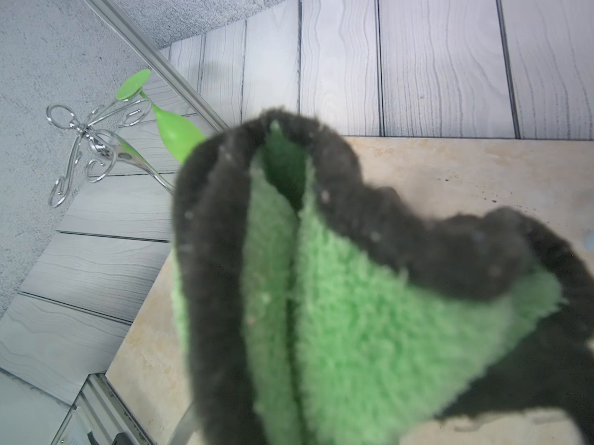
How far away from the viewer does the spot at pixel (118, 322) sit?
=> 67.3 centimetres
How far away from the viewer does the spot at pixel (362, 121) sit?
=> 52.2 centimetres
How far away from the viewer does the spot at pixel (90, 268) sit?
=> 60.8 centimetres
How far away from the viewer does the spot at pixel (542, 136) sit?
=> 36.6 centimetres
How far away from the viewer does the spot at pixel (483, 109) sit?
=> 38.6 centimetres
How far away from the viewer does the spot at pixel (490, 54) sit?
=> 32.6 centimetres
